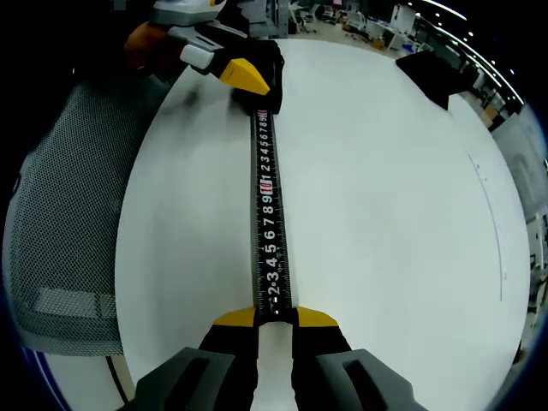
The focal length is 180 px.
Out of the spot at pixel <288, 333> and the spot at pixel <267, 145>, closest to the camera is the spot at pixel <288, 333>.
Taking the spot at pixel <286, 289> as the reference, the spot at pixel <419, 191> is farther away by five centimetres.
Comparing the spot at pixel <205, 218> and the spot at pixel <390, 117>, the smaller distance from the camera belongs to the spot at pixel <205, 218>.
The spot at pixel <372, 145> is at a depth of eighteen centimetres.
